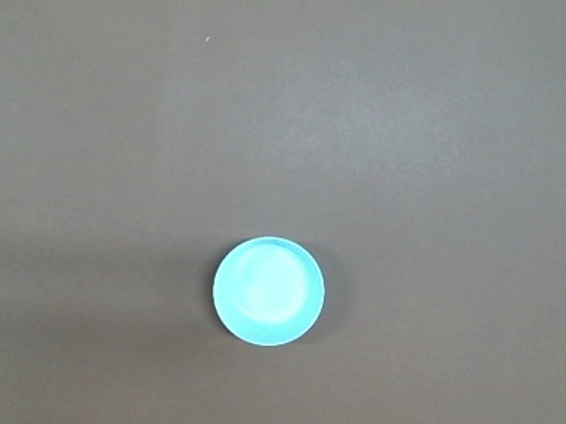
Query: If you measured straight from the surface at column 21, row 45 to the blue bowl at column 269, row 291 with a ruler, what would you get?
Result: 389 millimetres
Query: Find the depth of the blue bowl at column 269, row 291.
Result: 646 millimetres
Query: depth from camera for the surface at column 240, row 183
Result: 649 millimetres
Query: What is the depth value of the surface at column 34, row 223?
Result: 644 millimetres
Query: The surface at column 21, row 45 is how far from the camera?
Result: 632 millimetres
